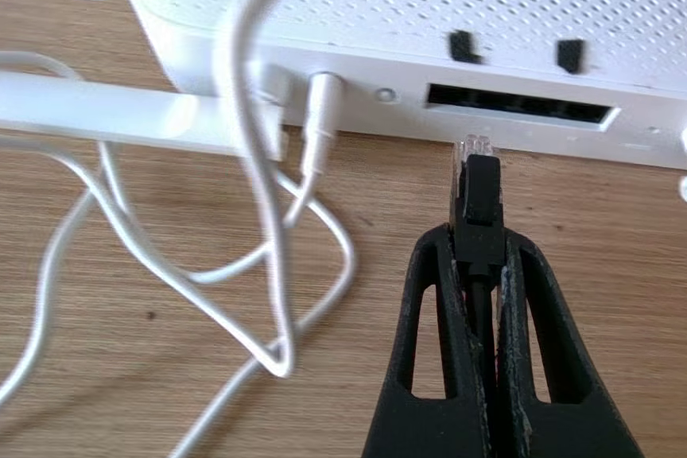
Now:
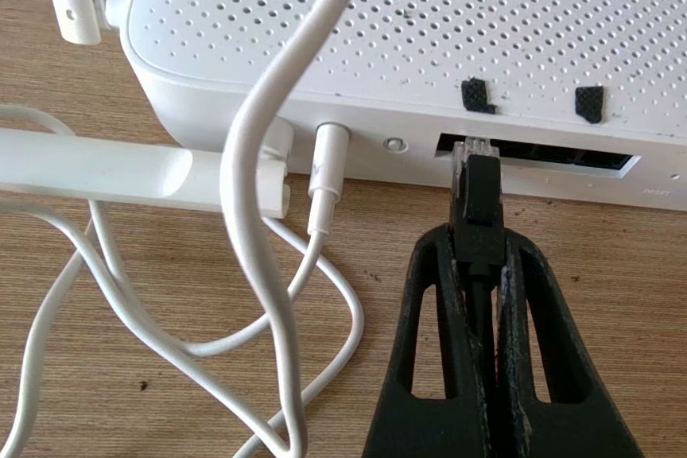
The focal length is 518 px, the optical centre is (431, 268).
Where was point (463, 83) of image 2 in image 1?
[450, 35]
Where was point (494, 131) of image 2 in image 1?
[480, 81]
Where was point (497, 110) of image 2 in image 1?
[481, 61]
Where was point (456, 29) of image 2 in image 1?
out of view
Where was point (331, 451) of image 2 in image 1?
[324, 378]
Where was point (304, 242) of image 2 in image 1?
[299, 184]
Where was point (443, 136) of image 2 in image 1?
[431, 86]
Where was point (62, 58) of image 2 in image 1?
[73, 16]
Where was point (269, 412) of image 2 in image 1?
[267, 339]
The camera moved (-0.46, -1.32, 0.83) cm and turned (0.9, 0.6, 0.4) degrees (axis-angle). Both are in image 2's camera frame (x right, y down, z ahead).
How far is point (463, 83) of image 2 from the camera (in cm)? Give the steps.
In image 1: (450, 35)
Lens distortion: small
With the camera's turn undone = (450, 35) rotated by (-0.9, -0.6, -0.4) degrees = (443, 45)
Parallax in y = 45 - 83 = -38 px
Pixels from centre = 45 - 268 = -223 px
Depth = (focal length × move down - pixels from centre × move ahead) / parallax = (518 × (-1.32) - (-223) × 0.83) / (-38) = (-683.76 - (-185.09)) / (-38) = -498.67 / (-38) = 13.1 cm
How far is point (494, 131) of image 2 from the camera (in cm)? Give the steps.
In image 1: (480, 81)
Lens distortion: small
With the camera's turn undone = (480, 81) rotated by (-0.9, -0.6, -0.4) degrees = (473, 90)
Parallax in y = 90 - 131 = -41 px
Pixels from centre = 90 - 268 = -178 px
Depth = (focal length × move down - pixels from centre × move ahead) / parallax = (518 × (-1.32) - (-178) × 0.83) / (-41) = (-683.76 - (-147.74)) / (-41) = -536.02 / (-41) = 13.1 cm
